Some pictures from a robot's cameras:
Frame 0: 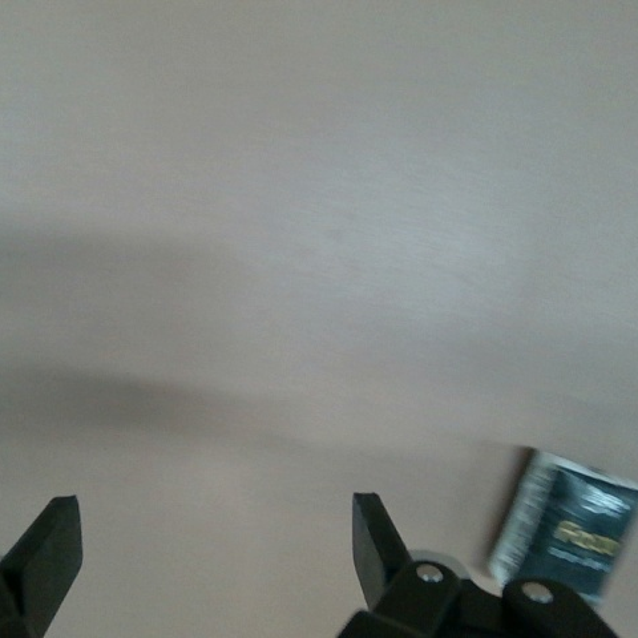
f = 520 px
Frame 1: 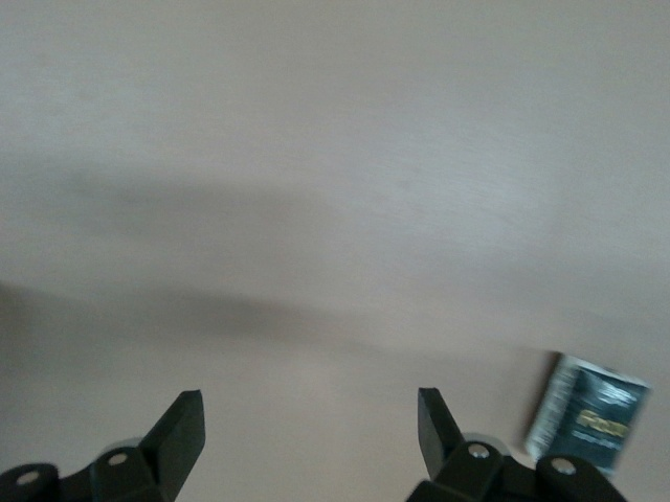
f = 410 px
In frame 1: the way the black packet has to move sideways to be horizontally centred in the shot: left.
